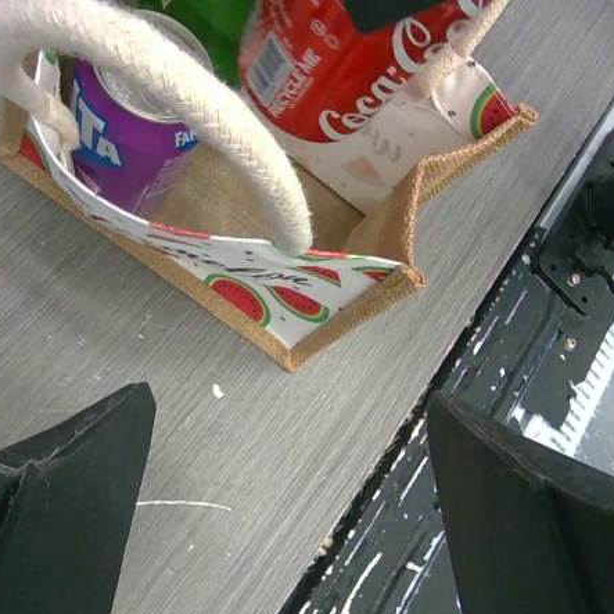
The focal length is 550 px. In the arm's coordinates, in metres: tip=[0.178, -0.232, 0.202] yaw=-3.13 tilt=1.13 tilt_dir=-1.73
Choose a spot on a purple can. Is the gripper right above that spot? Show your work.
Purple can: pixel (135, 151)
Spot straight below the gripper: (181, 429)
Gap right in the picture ≈ -0.043 m
Gap up in the picture ≈ 0.121 m
Picture right, in the arm's axes = (cos(yaw), sin(yaw)) = (cos(-3.13), sin(-3.13)) = (-1.000, -0.012)
Picture up, in the arm's axes = (-sin(yaw), cos(yaw)) = (0.012, -1.000)
Move = gap right × picture right + gap up × picture up = -0.043 × (-1.000, -0.012) + 0.121 × (0.012, -1.000) = (0.044, -0.120) m
Target = tip + move = (0.178, -0.232) + (0.044, -0.120) = (0.222, -0.352) m
Distance to move = √(0.044² + (-0.120)²) = 0.128 m
Lined up (within 0.02 m)? 0.128 ≥ 0.02, so no
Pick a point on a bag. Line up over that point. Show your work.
Bag: pixel (286, 311)
Spot straight below the gripper: (181, 429)
Gap right in the picture ≈ 0.048 m
Gap up in the picture ≈ 0.065 m
Picture right, in the arm's axes = (cos(yaw), sin(yaw)) = (cos(-3.13), sin(-3.13)) = (-1.000, -0.012)
Picture up, in the arm's axes = (-sin(yaw), cos(yaw)) = (0.012, -1.000)
Move = gap right × picture right + gap up × picture up = 0.048 × (-1.000, -0.012) + 0.065 × (0.012, -1.000) = (-0.047, -0.066) m
Target = tip + move = (0.178, -0.232) + (-0.047, -0.066) = (0.131, -0.298) m
Distance to move = √((-0.047)² + (-0.066)²) = 0.081 m
Lined up already (within 0.02 m)? 0.081 ≥ 0.02, so no
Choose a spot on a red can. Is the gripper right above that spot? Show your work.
Red can: pixel (316, 75)
Spot straight below the gripper: (181, 429)
Gap right in the picture ≈ 0.014 m
Gap up in the picture ≈ 0.117 m
Picture right, in the arm's axes = (cos(yaw), sin(yaw)) = (cos(-3.13), sin(-3.13)) = (-1.000, -0.012)
Picture up, in the arm's axes = (-sin(yaw), cos(yaw)) = (0.012, -1.000)
Move = gap right × picture right + gap up × picture up = 0.014 × (-1.000, -0.012) + 0.117 × (0.012, -1.000) = (-0.013, -0.117) m
Target = tip + move = (0.178, -0.232) + (-0.013, -0.117) = (0.165, -0.349) m
Distance to move = √((-0.013)² + (-0.117)²) = 0.118 m
Lined up (within 0.02 m)? 0.118 ≥ 0.02, so no
